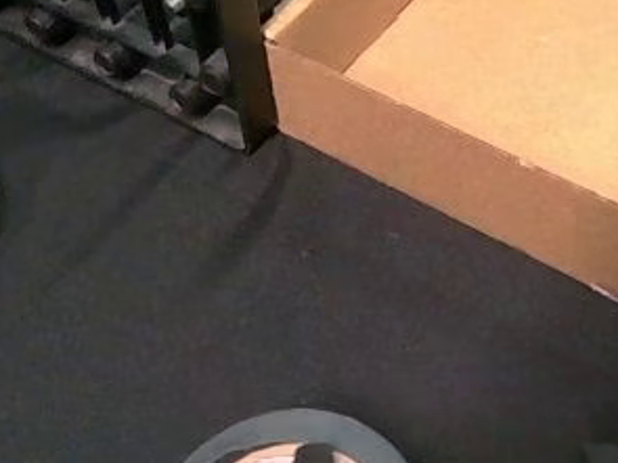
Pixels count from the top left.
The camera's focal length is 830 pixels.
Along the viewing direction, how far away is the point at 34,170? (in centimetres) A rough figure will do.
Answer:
~27 cm.
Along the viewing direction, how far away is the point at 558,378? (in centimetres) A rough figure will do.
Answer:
~21 cm.
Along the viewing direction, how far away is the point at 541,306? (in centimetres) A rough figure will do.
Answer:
~22 cm.
